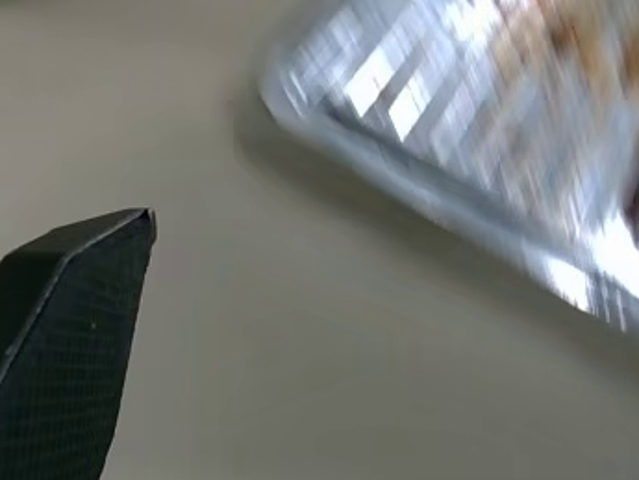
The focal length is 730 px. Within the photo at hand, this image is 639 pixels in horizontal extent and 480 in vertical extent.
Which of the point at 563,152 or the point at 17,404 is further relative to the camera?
the point at 563,152

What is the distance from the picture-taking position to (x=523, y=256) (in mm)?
175

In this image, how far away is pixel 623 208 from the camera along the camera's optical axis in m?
0.19

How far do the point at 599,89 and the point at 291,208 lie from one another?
0.11 metres

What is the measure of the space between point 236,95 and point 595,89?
0.11m

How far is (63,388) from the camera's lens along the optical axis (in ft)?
0.24

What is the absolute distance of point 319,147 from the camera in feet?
0.59

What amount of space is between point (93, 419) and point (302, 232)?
0.09 m

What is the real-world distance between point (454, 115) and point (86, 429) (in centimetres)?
14.3

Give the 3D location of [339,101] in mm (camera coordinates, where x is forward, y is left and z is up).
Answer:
(189, -5, 36)

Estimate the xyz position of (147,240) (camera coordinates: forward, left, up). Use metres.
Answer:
(0.103, 0.024, 0.000)

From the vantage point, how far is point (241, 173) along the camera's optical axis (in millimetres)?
170

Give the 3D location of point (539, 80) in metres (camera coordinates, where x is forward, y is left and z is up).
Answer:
(0.209, -0.065, 0.047)

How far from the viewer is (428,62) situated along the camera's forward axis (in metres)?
0.20

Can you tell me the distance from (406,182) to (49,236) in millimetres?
108

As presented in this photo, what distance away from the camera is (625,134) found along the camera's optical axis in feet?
0.67

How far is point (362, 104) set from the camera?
190 mm

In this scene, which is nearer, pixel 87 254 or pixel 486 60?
pixel 87 254

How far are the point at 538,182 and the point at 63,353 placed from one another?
146mm

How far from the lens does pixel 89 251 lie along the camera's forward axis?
8.2 cm
